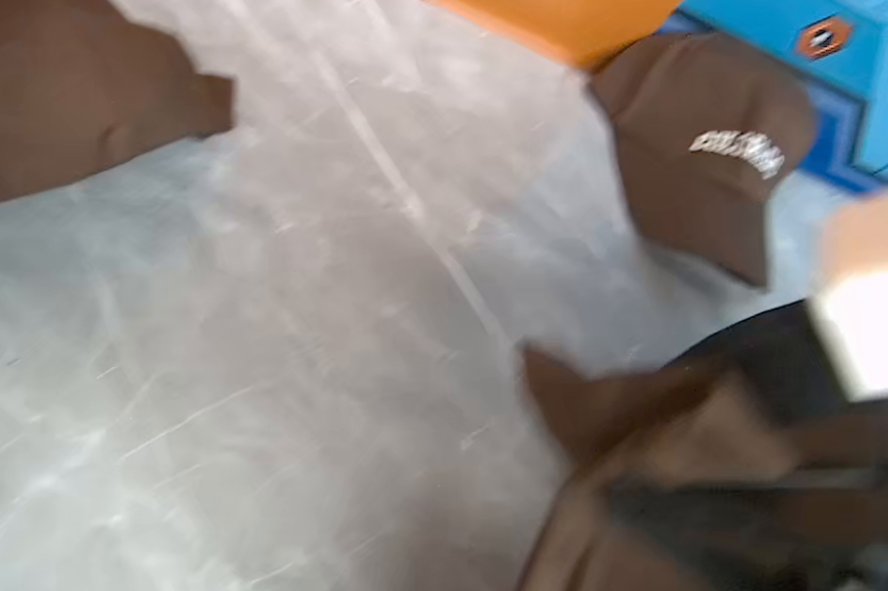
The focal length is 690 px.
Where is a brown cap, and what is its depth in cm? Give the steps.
Position in the image: (711, 110)
Opposite edges: (659, 242), (727, 36)
Apparent size = sqrt((727 - 659)**2 + (242 - 36)**2) = 217 px
Actual size ~ 18.0 cm
Depth = focal length * actual size / apparent size = 690 * 18.0 / 217 = 57.2 cm
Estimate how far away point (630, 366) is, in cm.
48.2
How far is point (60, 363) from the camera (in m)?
0.336
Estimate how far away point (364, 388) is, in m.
0.394
